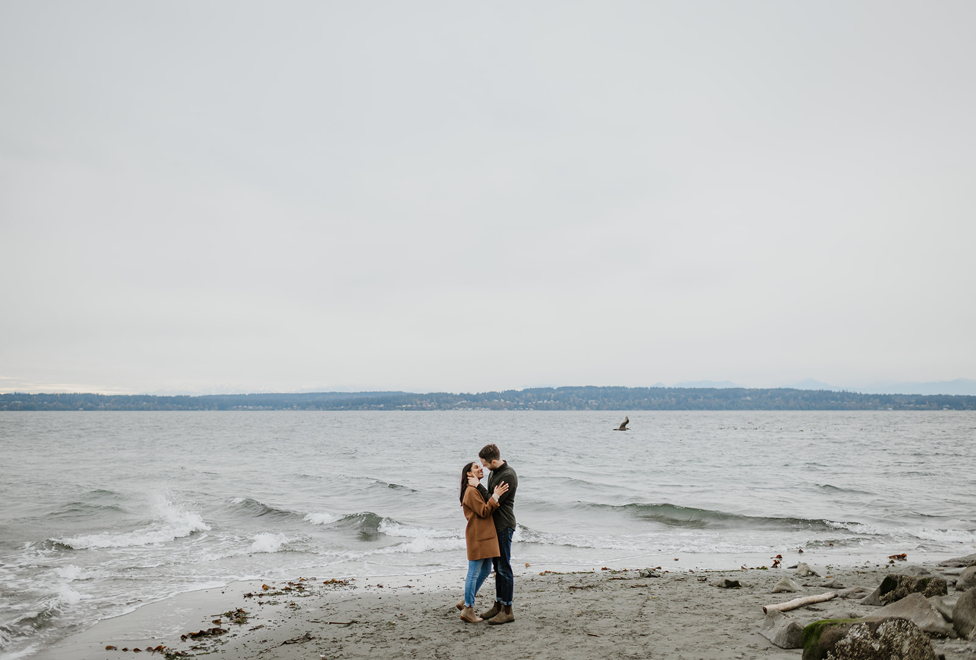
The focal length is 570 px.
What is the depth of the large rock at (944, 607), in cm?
605.1
